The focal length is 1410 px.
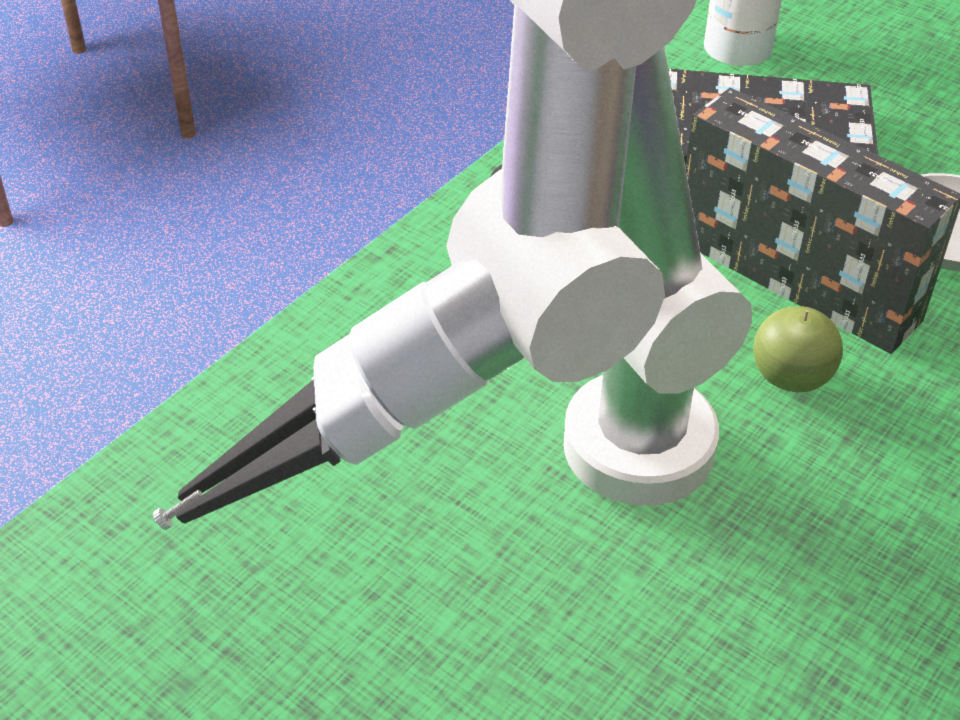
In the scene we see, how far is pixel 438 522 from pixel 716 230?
40.1 cm

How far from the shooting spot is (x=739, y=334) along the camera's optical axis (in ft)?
3.335

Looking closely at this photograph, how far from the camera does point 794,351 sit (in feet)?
3.765

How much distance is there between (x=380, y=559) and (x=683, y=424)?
0.256 m

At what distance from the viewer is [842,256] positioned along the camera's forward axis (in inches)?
47.35

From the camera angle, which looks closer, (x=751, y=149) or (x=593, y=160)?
(x=593, y=160)

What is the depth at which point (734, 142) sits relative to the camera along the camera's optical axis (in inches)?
47.85

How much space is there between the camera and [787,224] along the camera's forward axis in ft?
4.020

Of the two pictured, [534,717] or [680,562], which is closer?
[534,717]

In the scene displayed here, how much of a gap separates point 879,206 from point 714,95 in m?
0.341

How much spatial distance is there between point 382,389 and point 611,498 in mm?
321

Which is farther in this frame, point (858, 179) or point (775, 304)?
point (775, 304)

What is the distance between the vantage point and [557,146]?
78.9cm

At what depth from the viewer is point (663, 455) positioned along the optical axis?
1.096m

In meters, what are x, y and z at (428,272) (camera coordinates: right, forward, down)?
(-0.048, 1.297, -0.081)

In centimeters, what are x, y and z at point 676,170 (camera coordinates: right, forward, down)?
(12.5, 89.5, -12.1)

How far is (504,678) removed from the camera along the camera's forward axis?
0.994 meters
